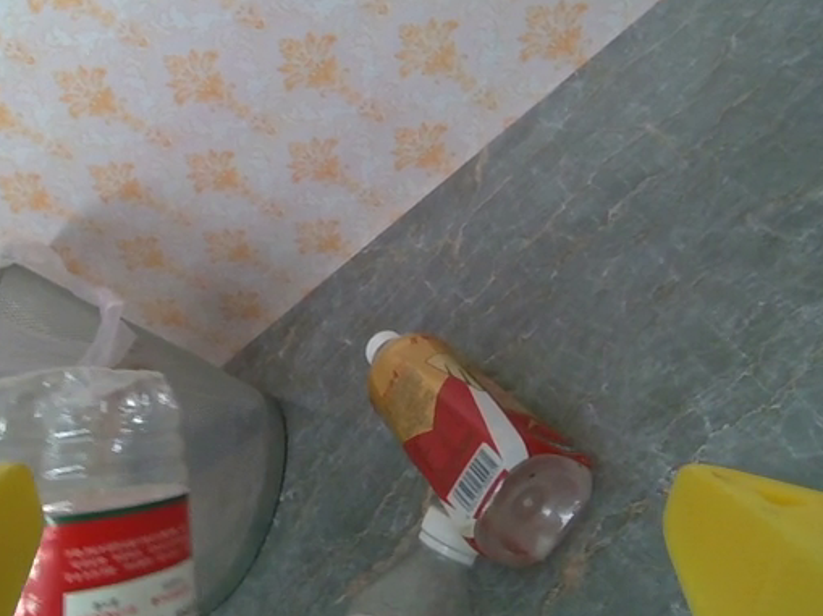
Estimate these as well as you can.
Tell me whether the red-white label at (109,586) or the white-capped bottle at (414,608) is closer to the end effector's fingertips.

the red-white label

